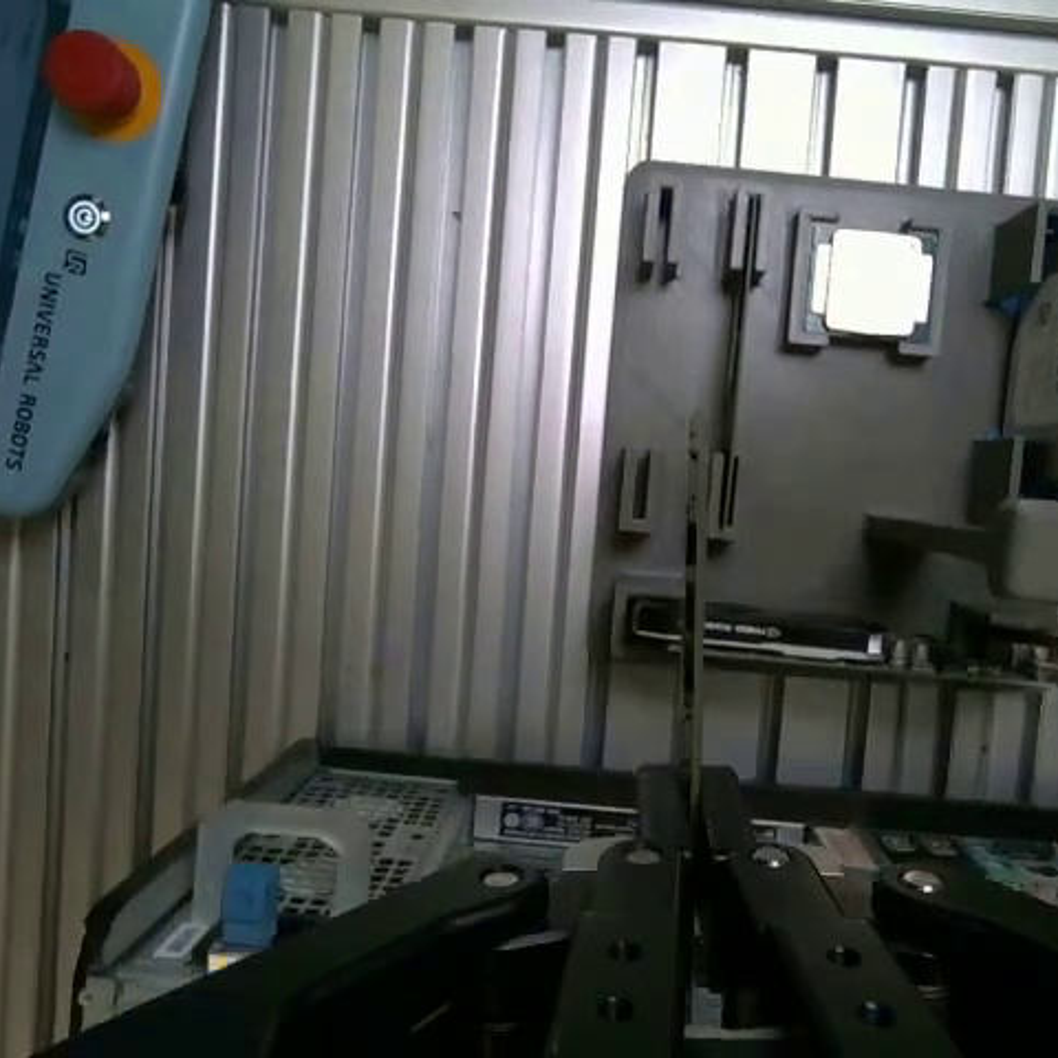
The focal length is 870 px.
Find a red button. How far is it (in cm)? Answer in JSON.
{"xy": [93, 78], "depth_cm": 31.7}
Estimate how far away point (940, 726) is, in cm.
39.2
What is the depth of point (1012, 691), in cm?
39.1
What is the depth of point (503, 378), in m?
0.380
